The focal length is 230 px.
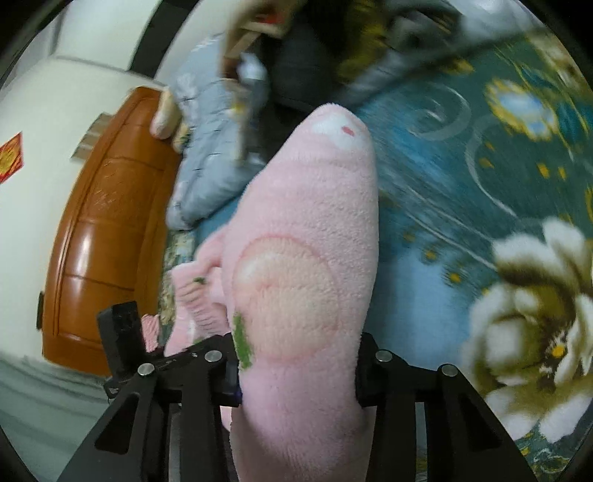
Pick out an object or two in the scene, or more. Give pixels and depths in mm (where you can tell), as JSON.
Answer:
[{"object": "big cream flower", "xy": [537, 334]}, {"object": "blanket", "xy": [463, 208], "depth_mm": 134}]

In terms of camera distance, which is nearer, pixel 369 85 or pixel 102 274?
pixel 369 85

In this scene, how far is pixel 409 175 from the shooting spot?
167 millimetres

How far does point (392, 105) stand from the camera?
19.1 centimetres

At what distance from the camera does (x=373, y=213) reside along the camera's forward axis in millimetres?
104

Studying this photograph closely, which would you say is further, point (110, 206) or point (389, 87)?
point (110, 206)

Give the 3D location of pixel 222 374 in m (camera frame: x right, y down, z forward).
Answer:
(-0.027, 0.044, 0.073)

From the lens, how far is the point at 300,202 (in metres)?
0.092

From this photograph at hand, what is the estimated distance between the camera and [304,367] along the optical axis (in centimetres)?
6.8

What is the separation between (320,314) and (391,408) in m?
0.039

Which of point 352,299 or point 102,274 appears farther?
point 102,274

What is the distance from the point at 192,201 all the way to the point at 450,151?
51.8 centimetres

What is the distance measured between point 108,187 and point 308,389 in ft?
4.089

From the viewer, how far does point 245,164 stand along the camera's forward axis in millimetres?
355

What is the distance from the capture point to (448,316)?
132mm

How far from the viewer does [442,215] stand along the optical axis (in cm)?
14.8

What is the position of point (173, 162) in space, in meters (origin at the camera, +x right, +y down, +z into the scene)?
(-0.676, -0.510, 1.046)
